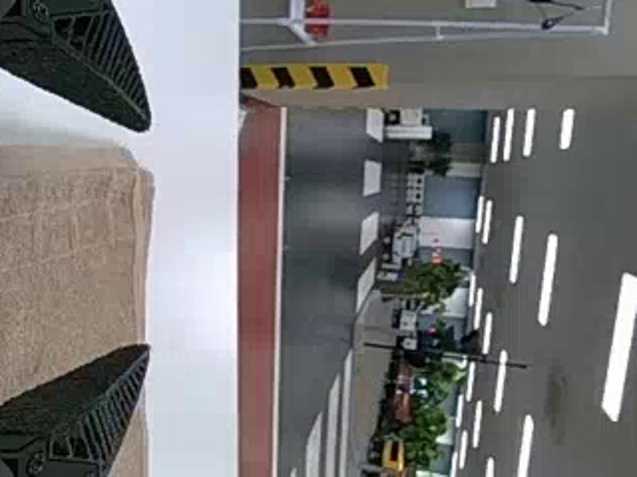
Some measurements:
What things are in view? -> Brown towel, white table, black gripper fingers, plants, ceiling lights
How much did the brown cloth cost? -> Can't tell from the photo.
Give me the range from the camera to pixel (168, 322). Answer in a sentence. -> It's about 40 cm away.
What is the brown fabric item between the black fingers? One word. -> Towel
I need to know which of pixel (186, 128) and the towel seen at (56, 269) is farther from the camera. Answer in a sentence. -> It would be pixel (186, 128).
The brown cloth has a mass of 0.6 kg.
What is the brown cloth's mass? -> The brown cloth's mass is 0.6 kg.
